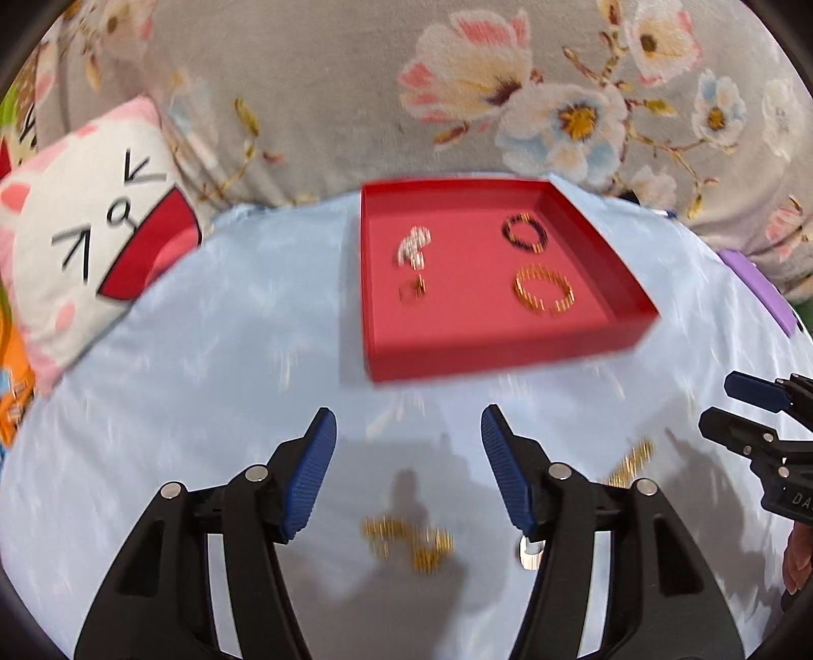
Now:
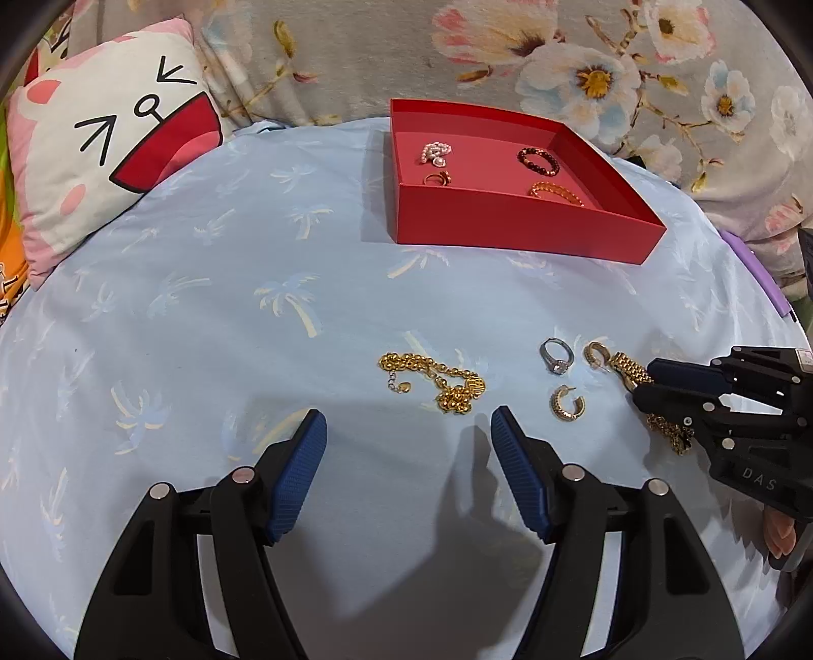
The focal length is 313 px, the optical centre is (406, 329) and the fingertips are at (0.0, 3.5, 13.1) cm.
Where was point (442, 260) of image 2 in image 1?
[419, 409]
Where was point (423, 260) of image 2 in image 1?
[399, 410]
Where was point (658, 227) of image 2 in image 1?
[651, 319]
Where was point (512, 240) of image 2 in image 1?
[494, 360]
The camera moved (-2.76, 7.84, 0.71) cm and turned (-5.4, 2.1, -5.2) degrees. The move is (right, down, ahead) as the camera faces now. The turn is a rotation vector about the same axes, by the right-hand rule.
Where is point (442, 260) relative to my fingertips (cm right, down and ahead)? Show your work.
Same point in image 1: (419, 409)
Lens distortion: small
With the camera's turn undone = (419, 409) rotated by (5.4, -2.1, 5.2) degrees = (402, 379)
Shift in y = 379 − 260 = 119 px
Pixels from centre = 379 − 329 = 50 px
Depth = (focal length × move down − pixels from centre × move ahead) / shift = (313 × 7.84 − 50 × 0.71) / 119 = (2453.92 − 35.5) / 119 = 2418.42 / 119 = 20.3 cm
Right of the camera = (x − centre x) × depth / focal length = (442 − 406) × 20.3 / 313 = 2.3 cm
Down from the camera = (y − centre y) × depth / focal length = (260 − 329) × 20.3 / 313 = -4.5 cm
From the fingertips = (right, down, depth) − fingertips = (2.3, -4.5, 20.3) − (0.0, 3.5, 13.1) = (2.3, -8.0, 7.2) cm
Between the fingers? no
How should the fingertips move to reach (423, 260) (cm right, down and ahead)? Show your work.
Same point in image 1: (399, 410)
Lens distortion: small
With the camera's turn undone = (399, 410) rotated by (5.4, -2.1, 5.2) degrees = (382, 378)
Shift in y = 378 − 260 = 118 px
Pixels from centre = 378 − 329 = 49 px
Depth = (focal length × move down − pixels from centre × move ahead) / shift = (313 × 7.84 − 49 × 0.71) / 118 = (2453.92 − 34.79) / 118 = 2419.13 / 118 = 20.5 cm
Right of the camera = (x − centre x) × depth / focal length = (423 − 406) × 20.5 / 313 = 1.1 cm
Down from the camera = (y − centre y) × depth / focal length = (260 − 329) × 20.5 / 313 = -4.5 cm
From the fingertips = (right, down, depth) − fingertips = (1.1, -4.5, 20.5) − (0.0, 3.5, 13.1) = (1.1, -8.0, 7.4) cm
Between the fingers? no
